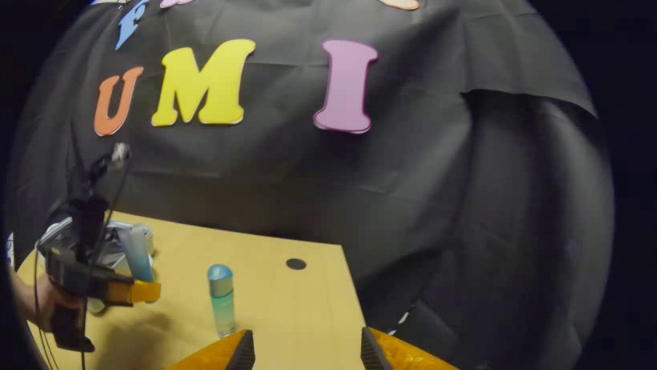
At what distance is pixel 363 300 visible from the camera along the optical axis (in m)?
0.84

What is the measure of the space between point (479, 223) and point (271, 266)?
65.3cm

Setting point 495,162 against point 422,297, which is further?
point 422,297

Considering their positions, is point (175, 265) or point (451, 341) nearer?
point (175, 265)

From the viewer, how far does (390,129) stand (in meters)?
0.70

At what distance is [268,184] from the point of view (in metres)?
0.71

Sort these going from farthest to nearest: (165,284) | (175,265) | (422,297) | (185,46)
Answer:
(422,297)
(185,46)
(175,265)
(165,284)

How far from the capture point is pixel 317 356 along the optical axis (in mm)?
314

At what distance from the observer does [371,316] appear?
863 mm

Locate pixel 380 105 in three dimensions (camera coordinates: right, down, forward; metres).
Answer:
(0.150, -0.263, 0.684)

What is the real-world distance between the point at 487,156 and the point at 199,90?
3.031 ft

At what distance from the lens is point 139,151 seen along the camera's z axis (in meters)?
0.68

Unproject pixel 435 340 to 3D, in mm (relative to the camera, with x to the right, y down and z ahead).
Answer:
(428, 645, 711)

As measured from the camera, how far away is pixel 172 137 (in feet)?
2.18

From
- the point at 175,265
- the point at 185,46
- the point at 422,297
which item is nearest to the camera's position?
the point at 175,265

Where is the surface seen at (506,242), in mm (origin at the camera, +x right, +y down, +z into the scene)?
(533, 166, 585)

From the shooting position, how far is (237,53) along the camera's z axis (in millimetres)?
630

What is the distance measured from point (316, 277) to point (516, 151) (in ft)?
2.33

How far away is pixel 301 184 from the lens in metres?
0.72

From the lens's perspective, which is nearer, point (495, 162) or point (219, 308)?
point (219, 308)

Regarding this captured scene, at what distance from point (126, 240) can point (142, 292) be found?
82 millimetres

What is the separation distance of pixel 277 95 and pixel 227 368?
69.8cm

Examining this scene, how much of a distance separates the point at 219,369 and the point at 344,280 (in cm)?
53.1
